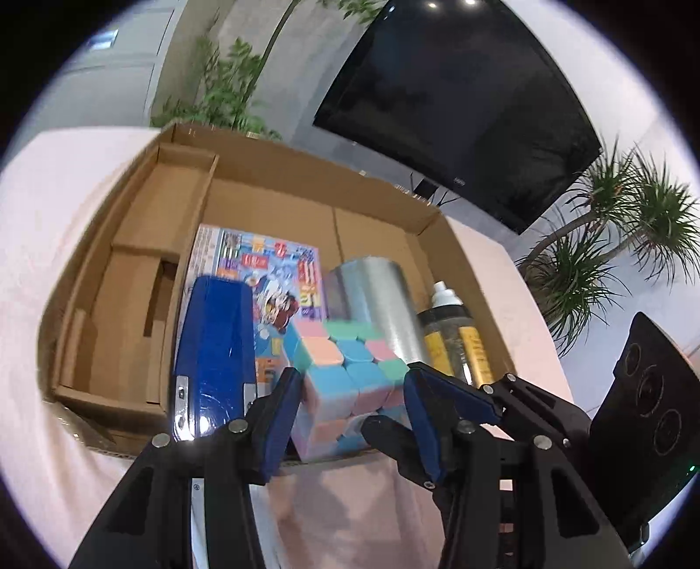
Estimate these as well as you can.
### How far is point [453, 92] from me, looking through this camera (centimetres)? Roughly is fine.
I'd say 52 cm.

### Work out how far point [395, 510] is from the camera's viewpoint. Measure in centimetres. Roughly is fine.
The camera is 18 cm from point [395, 510].

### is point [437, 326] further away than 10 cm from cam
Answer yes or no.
yes

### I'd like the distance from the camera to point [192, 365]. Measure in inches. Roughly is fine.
Somewhere near 5 in.

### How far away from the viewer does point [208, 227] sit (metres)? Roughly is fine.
About 0.20 m.

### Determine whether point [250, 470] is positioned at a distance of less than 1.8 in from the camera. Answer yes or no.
no

